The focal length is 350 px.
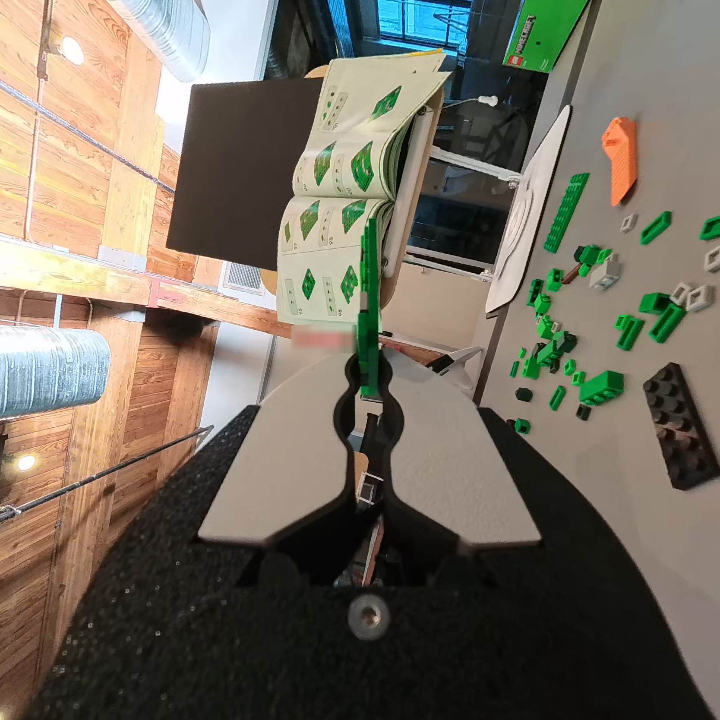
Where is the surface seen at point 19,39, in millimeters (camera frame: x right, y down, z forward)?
(-1971, -1834, 2136)

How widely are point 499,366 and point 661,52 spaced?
267 millimetres

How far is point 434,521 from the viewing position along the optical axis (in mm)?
65

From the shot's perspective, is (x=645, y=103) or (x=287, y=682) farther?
(x=645, y=103)

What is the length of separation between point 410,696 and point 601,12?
0.59m

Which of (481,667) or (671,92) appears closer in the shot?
(481,667)

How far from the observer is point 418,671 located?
4.2cm

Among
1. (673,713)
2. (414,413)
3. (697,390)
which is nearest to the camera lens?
(673,713)

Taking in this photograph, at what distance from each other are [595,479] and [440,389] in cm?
12.6

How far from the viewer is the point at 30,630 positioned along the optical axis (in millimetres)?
3012

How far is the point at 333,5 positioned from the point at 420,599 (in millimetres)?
5861

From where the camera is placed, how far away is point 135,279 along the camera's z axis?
102.25 inches

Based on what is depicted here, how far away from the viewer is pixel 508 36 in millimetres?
3588

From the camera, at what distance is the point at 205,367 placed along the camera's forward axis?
4.14m

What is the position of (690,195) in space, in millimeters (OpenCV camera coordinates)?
(152, -74, 162)

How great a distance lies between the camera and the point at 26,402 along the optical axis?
1.74m

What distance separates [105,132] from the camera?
9.017 feet

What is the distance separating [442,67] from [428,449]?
5.65 meters

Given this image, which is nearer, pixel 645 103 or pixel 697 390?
pixel 697 390

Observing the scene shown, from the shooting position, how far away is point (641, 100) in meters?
0.24

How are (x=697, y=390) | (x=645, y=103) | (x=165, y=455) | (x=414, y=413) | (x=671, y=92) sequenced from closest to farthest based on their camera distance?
(x=414, y=413) < (x=697, y=390) < (x=671, y=92) < (x=645, y=103) < (x=165, y=455)

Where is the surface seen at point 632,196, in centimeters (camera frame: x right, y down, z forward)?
(16.4, -9.7, 21.2)

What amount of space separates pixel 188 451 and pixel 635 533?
4.74 meters
